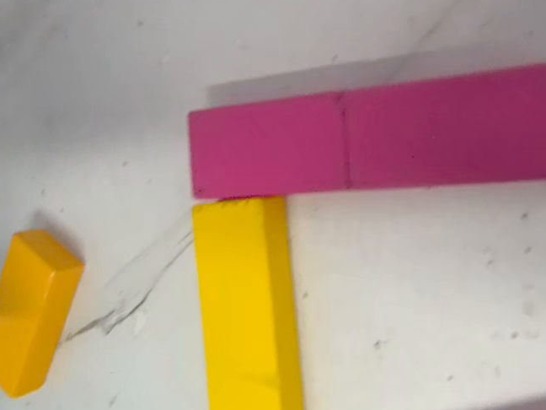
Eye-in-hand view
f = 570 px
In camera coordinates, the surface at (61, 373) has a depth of 0.27 metres.
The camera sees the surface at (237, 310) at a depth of 0.20 metres.
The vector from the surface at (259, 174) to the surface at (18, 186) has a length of 0.14 metres.
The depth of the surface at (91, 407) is 0.26 metres.
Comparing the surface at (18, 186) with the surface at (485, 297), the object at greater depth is the surface at (18, 186).
